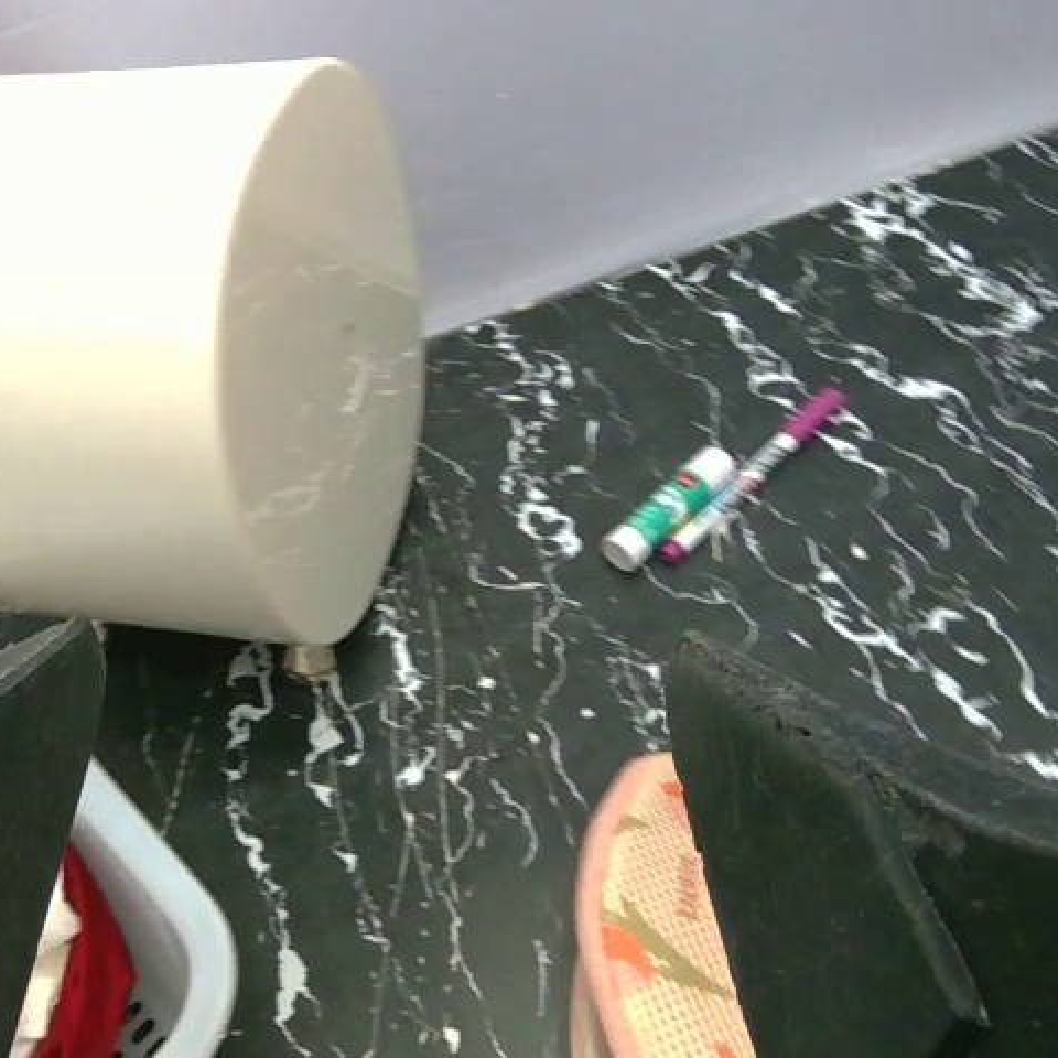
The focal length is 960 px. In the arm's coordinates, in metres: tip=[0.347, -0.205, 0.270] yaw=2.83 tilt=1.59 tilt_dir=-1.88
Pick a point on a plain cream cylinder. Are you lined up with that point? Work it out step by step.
Plain cream cylinder: at (113, 331)
Spot straight below the gripper: (515, 1056)
Gap right in the image: about -0.096 m
Gap up in the image: about 0.161 m
Image right, in the arm's axes = (cos(yaw), sin(yaw)) = (cos(2.83), sin(2.83)) = (-0.952, 0.307)
Image up, in the arm's axes = (-sin(yaw), cos(yaw)) = (-0.307, -0.952)
Move = gap right * image right + gap up * image up = -0.096 * (-0.952, 0.307) + 0.161 * (-0.307, -0.952) = (0.042, -0.183) m
Target = tip + move = (0.347, -0.205) + (0.042, -0.183) = (0.389, -0.388) m
Length of the move = sqrt(0.042^2 + (-0.183)^2) = 0.188 m
Lined up (within 0.02 m)? 0.188 >= 0.02, so no
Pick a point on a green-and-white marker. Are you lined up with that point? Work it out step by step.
Green-and-white marker: at (671, 508)
Spot straight below the gripper: (515, 1056)
Gap right in the image: about 0.096 m
Gap up in the image: about 0.235 m
Image right, in the arm's axes = (cos(yaw), sin(yaw)) = (cos(2.83), sin(2.83)) = (-0.952, 0.307)
Image up, in the arm's axes = (-sin(yaw), cos(yaw)) = (-0.307, -0.952)
Move = gap right * image right + gap up * image up = 0.096 * (-0.952, 0.307) + 0.235 * (-0.307, -0.952) = (-0.164, -0.194) m
Target = tip + move = (0.347, -0.205) + (-0.164, -0.194) = (0.183, -0.399) m
Length of the move = sqrt((-0.164)^2 + (-0.194)^2) = 0.254 m
Lined up (within 0.02 m)? 0.254 >= 0.02, so no
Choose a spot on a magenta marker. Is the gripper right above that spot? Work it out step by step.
Magenta marker: at (774, 441)
Spot straight below the gripper: (515, 1056)
Gap right in the image: about 0.157 m
Gap up in the image: about 0.280 m
Image right, in the arm's axes = (cos(yaw), sin(yaw)) = (cos(2.83), sin(2.83)) = (-0.952, 0.307)
Image up, in the arm's axes = (-sin(yaw), cos(yaw)) = (-0.307, -0.952)
Move = gap right * image right + gap up * image up = 0.157 * (-0.952, 0.307) + 0.280 * (-0.307, -0.952) = (-0.235, -0.218) m
Target = tip + move = (0.347, -0.205) + (-0.235, -0.218) = (0.112, -0.423) m
Length of the move = sqrt((-0.235)^2 + (-0.218)^2) = 0.321 m
Lined up (within 0.02 m)? 0.321 >= 0.02, so no
